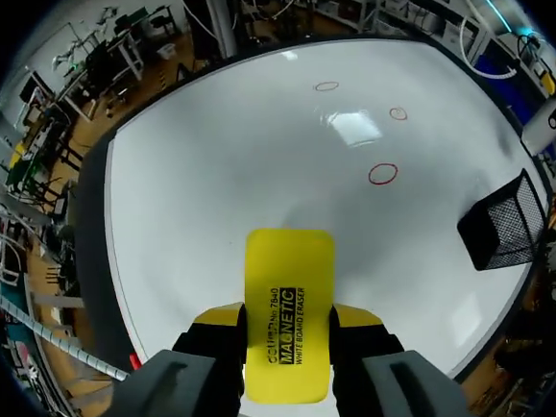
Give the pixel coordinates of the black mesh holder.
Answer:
[509, 225]

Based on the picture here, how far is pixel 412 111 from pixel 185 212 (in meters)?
0.34

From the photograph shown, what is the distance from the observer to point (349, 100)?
242mm

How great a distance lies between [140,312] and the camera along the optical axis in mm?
173

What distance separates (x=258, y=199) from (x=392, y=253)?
0.471 ft

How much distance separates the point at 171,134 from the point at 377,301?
0.33 metres

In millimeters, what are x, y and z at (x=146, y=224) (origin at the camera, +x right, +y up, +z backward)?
(-161, -17, -210)

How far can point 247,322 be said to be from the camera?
88mm

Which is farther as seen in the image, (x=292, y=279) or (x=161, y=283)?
(x=161, y=283)

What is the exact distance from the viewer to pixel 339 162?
0.21 meters

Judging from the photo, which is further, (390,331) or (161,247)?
(161,247)

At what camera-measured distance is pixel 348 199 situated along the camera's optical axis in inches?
7.62

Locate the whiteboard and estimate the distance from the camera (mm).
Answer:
[227,176], 217 mm

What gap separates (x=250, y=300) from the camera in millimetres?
92

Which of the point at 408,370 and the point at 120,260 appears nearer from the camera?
the point at 408,370

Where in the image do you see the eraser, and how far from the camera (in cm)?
[288,282], 9.5 cm

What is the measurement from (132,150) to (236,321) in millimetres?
322

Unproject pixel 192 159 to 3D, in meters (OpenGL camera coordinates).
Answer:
(-0.107, 0.062, -0.232)

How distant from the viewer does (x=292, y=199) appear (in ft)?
0.66

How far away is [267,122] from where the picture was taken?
0.24 meters
